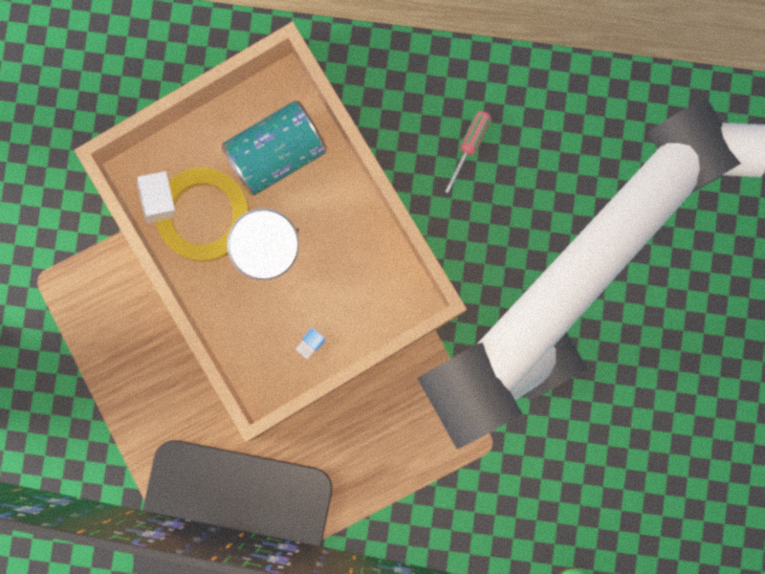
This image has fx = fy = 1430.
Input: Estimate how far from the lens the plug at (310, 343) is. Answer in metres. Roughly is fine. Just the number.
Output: 1.7
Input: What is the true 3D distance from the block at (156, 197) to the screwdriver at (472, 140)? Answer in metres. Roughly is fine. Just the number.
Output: 0.4
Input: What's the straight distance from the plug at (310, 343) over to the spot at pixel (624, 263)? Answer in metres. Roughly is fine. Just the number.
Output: 0.4
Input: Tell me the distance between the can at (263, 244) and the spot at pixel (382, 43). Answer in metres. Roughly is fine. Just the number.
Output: 0.3
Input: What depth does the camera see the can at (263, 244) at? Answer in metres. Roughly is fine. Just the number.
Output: 1.7
